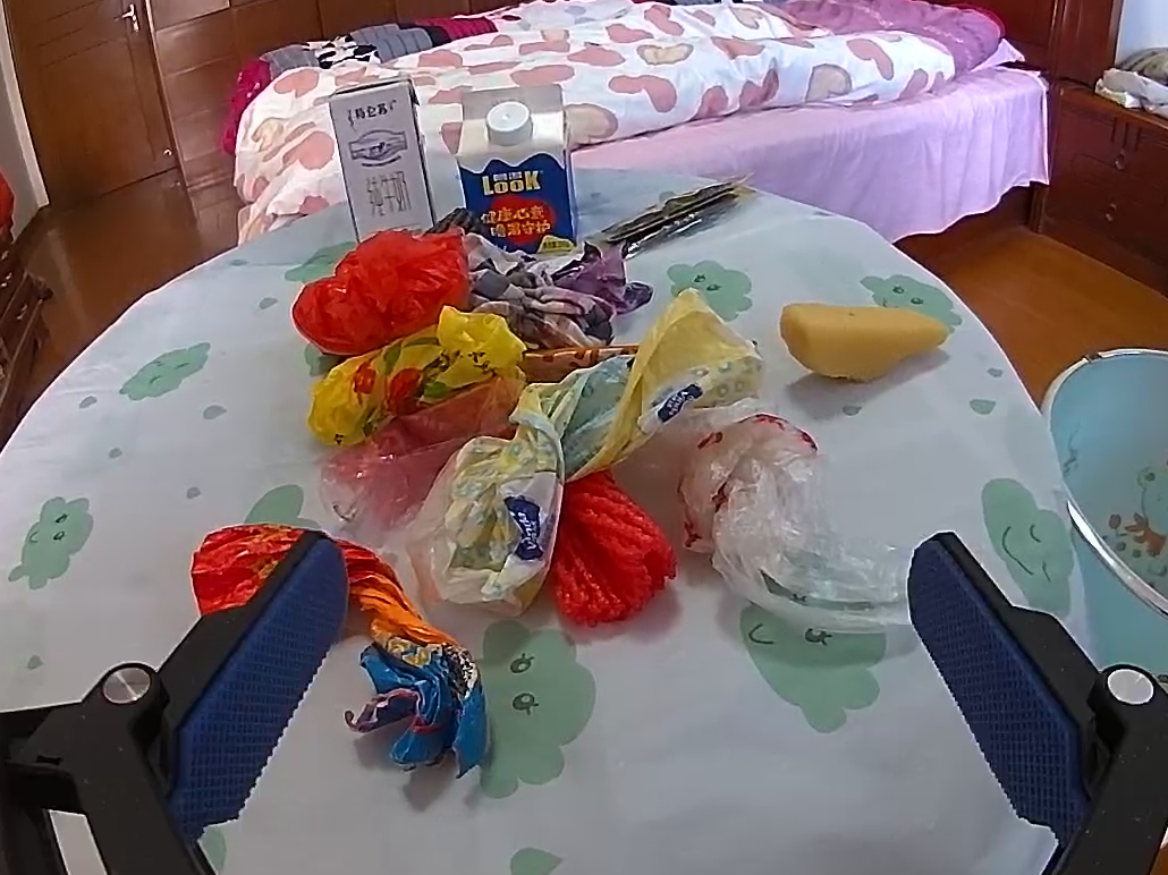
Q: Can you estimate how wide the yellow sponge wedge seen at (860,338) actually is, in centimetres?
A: 3.5 cm
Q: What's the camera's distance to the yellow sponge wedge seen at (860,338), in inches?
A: 11.8 in
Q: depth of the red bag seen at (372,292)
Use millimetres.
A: 281 mm
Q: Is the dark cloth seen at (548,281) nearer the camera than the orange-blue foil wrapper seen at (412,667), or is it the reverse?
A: the orange-blue foil wrapper
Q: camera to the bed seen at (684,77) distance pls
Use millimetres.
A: 1203 mm
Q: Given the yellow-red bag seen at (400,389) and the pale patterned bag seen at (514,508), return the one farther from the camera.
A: the yellow-red bag
